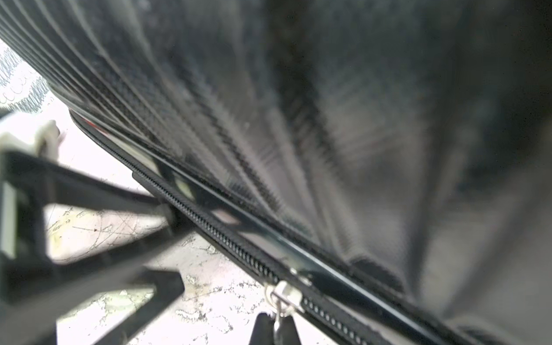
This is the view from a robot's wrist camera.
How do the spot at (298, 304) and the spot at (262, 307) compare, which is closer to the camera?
spot at (298, 304)
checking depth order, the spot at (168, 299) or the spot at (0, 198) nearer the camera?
spot at (0, 198)
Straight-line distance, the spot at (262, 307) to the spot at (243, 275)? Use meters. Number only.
0.026
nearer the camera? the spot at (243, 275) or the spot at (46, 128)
spot at (46, 128)
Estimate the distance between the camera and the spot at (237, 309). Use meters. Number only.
0.208
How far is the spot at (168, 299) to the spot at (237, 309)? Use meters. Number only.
0.059
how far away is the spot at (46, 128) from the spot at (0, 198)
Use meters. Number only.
0.092
